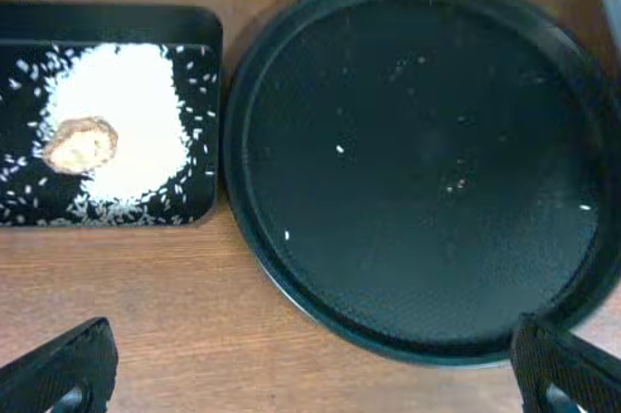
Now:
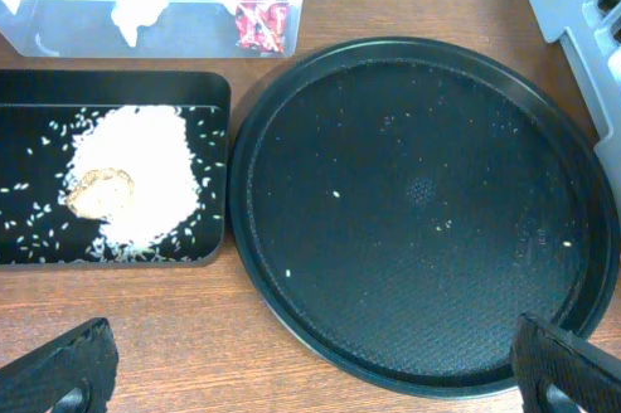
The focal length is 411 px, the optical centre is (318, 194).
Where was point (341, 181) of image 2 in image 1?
[347, 135]
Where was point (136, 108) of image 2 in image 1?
[116, 47]
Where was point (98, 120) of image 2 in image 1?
[74, 60]
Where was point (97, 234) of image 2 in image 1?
[79, 191]
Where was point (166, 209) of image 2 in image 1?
[154, 164]
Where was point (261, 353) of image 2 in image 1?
[259, 318]
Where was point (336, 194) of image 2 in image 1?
[340, 149]
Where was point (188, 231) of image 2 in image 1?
[178, 188]
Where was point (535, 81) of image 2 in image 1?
[566, 21]
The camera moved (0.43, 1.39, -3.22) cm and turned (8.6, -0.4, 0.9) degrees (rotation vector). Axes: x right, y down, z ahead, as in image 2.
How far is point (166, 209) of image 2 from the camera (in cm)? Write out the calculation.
Same point in image 1: (154, 164)
Lens distortion: small
With the camera's turn undone = (154, 164) rotated by (-8.6, 0.4, -0.9) degrees = (157, 228)
Shift in y = 228 - 209 = 19 px
Pixels from centre = 228 - 194 = 34 px
Depth = (focal length * move down - pixels from centre * move ahead) / shift = (411 * 1.39 - 34 * (-3.22)) / 19 = (571.29 - (-109.48)) / 19 = 680.77 / 19 = 35.8 cm
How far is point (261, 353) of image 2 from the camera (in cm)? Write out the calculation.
Same point in image 1: (259, 318)
Lens distortion: small
With the camera's turn undone = (259, 318) rotated by (-8.6, 0.4, -0.9) degrees = (261, 390)
Shift in y = 390 - 353 = 37 px
Pixels from centre = 390 - 194 = 196 px
Depth = (focal length * move down - pixels from centre * move ahead) / shift = (411 * 1.39 - 196 * (-3.22)) / 37 = (571.29 - (-631.12)) / 37 = 1202.41 / 37 = 32.5 cm
